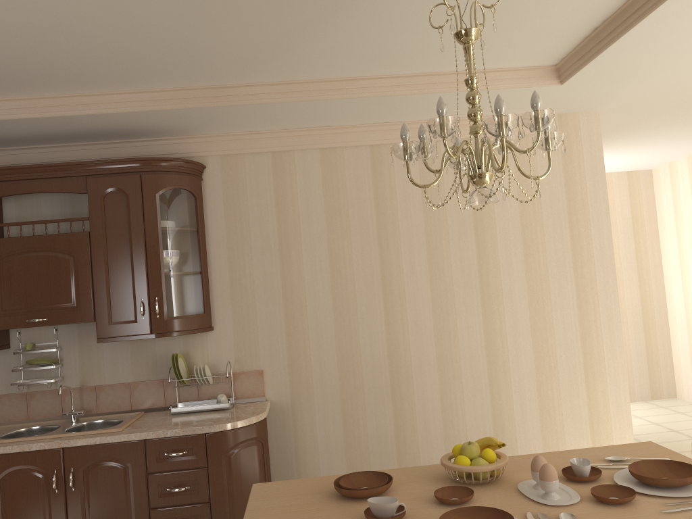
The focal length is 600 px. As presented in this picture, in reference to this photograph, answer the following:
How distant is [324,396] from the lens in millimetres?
3714

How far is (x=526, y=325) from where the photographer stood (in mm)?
3828

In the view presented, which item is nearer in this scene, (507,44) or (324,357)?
(507,44)

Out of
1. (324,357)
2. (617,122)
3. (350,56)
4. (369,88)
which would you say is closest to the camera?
(350,56)

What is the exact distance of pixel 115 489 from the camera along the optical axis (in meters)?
3.03

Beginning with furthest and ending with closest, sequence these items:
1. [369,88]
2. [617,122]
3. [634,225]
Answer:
1. [634,225]
2. [617,122]
3. [369,88]

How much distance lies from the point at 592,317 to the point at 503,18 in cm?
209

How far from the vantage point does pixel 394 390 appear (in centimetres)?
375

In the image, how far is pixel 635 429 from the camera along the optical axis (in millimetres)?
5374

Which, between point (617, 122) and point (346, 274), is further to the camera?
point (617, 122)

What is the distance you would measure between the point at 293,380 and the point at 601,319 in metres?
2.01

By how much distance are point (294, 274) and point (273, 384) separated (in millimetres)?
695

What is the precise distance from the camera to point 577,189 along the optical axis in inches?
153

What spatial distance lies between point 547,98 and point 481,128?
1.88 meters

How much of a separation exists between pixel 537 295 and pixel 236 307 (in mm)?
1913

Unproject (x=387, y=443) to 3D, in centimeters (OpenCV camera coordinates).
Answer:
(26, 114, 373)

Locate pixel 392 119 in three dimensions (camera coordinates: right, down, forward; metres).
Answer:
(0.29, -0.87, 3.74)

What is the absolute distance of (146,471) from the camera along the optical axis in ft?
10.0

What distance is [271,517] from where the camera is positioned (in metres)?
1.90

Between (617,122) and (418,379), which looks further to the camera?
(617,122)

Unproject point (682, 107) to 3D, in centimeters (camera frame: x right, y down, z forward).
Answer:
(226, -102, 403)

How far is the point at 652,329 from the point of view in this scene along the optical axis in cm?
649

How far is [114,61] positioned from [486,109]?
2.14m
